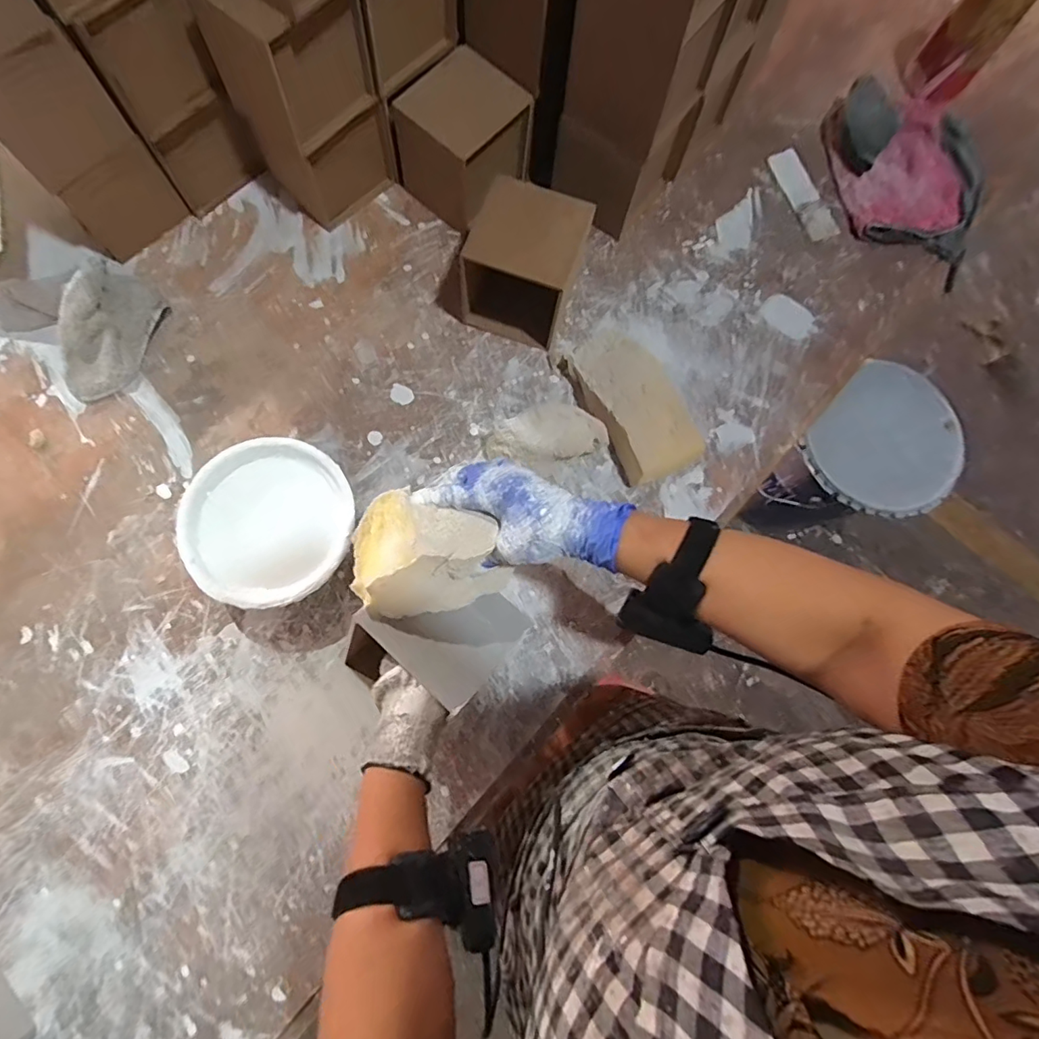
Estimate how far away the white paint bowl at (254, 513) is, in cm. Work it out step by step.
Endpoints: (175, 521), (355, 521)
Real size ≈ 19.0 cm
Size in pixels = 355 - 175 = 180 px
Focal length ≈ 520 px
Distance = focal length · real size / size in pixels = 520 · 19.0 / 180 = 54.9 cm
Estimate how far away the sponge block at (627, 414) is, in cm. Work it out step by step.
Endpoints: (592, 336), (674, 474)
Real size ≈ 17.7 cm
Size in pixels = √((674 - 592)² + (474 - 336)²) = 161 px
Distance = focal length · real size / size in pixels = 520 · 17.7 / 161 = 57.2 cm
